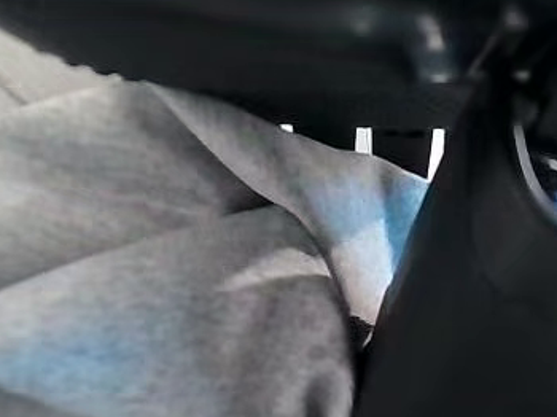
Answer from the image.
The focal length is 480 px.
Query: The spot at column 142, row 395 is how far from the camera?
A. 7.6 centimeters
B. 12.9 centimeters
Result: A
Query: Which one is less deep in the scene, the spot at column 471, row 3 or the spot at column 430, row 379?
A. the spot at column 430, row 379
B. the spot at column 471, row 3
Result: B
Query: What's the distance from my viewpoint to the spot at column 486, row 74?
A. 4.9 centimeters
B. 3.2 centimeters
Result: A
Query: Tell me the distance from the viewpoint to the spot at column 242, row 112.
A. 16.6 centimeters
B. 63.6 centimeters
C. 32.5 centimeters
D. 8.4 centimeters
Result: D
